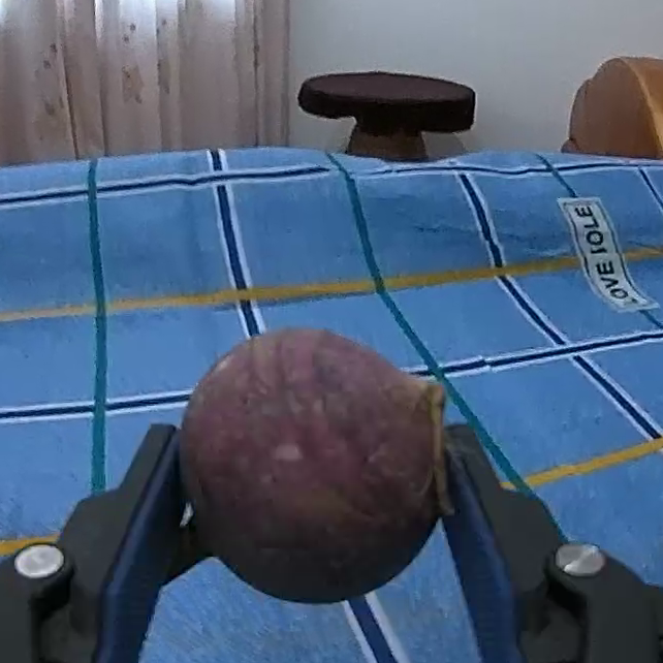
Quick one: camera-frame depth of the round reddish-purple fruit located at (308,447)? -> Somewhere near 9.2 centimeters.
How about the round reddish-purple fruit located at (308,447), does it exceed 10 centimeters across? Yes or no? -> no
